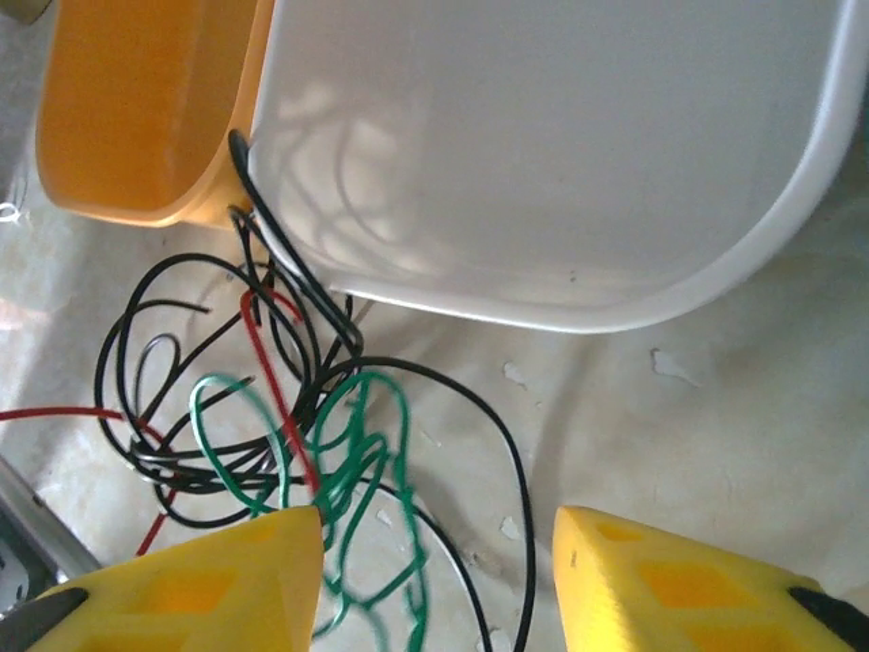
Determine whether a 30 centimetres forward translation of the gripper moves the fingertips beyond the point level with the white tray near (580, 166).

Yes

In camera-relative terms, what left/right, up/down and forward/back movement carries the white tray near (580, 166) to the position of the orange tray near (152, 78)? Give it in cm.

Left by 20.8 centimetres, up by 8.5 centimetres, forward by 11.4 centimetres

